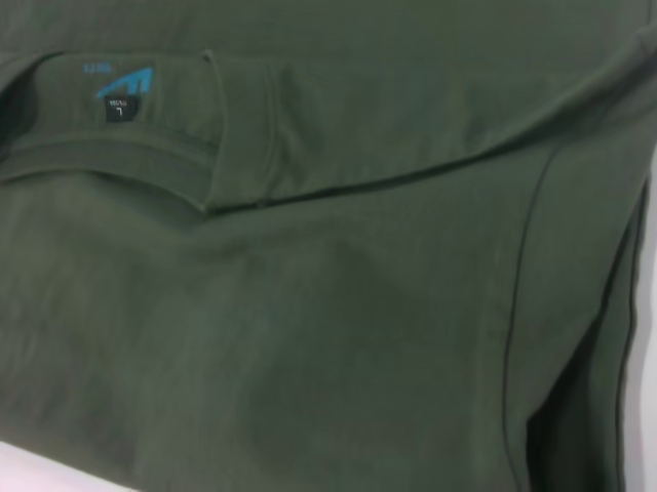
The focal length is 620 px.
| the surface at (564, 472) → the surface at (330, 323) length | 98 millimeters |
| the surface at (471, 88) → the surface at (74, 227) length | 202 millimeters |
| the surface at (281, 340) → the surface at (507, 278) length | 91 millimeters |
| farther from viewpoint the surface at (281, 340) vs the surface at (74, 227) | the surface at (74, 227) |
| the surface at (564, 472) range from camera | 206 millimeters |
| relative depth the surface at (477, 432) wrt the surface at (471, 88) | -61 millimeters |
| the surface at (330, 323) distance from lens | 248 millimeters |
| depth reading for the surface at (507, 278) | 235 millimeters |
